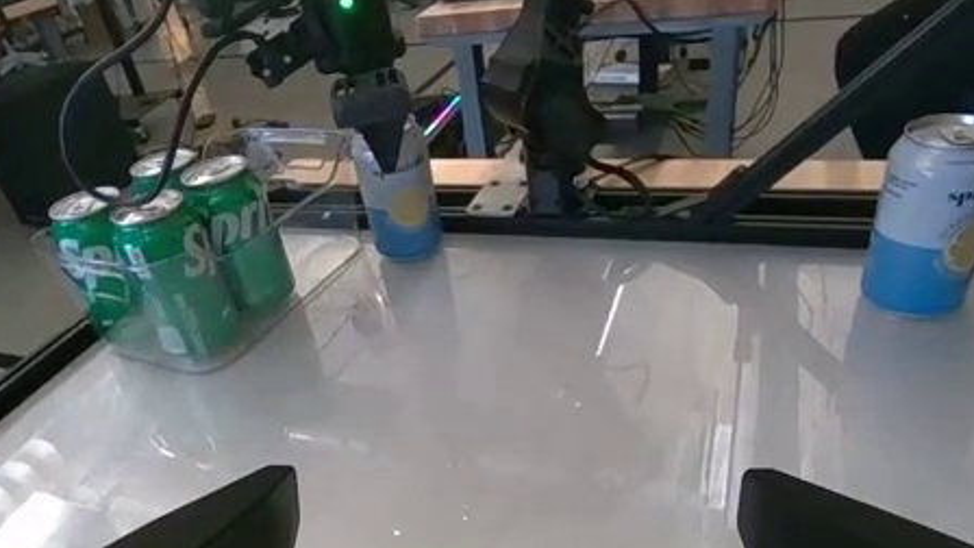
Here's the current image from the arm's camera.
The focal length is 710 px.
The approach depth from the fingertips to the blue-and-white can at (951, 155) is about 0.347m.
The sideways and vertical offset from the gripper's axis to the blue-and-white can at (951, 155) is 0.282m to the right and 0.038m up.
